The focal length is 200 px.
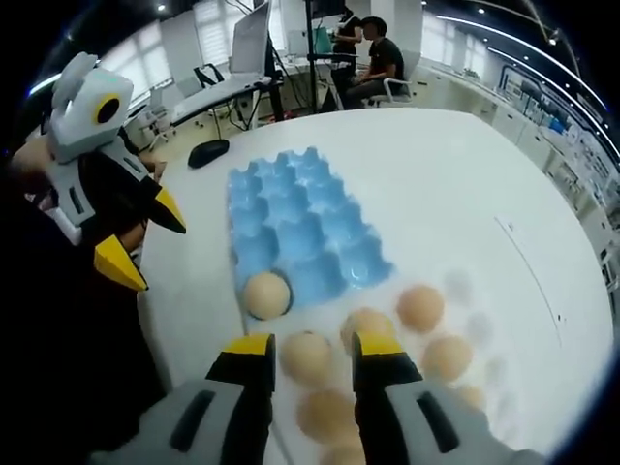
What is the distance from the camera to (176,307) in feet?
0.65

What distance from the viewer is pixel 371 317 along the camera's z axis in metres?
0.14

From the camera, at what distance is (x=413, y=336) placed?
0.14 metres

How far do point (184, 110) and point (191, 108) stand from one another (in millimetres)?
21

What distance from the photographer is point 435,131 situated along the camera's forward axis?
426 millimetres

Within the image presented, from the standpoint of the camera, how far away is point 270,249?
205 mm

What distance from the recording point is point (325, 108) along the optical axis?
1900 mm

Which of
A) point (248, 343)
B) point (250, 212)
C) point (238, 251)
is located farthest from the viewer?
point (250, 212)

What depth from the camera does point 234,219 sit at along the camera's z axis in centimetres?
23.0

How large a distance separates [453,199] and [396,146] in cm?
16.5

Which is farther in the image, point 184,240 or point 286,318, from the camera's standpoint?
point 184,240

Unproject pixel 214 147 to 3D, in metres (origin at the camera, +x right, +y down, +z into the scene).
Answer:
(-0.212, -0.196, 0.369)

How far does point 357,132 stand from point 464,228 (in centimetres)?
30.4

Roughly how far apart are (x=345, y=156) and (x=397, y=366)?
346 mm

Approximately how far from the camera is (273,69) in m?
0.46

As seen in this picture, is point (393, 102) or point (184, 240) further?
point (393, 102)

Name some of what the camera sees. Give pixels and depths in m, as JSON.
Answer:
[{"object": "loose eggs", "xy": [423, 308], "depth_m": 0.141}]

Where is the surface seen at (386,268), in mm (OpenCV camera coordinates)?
(69, 28, 184)
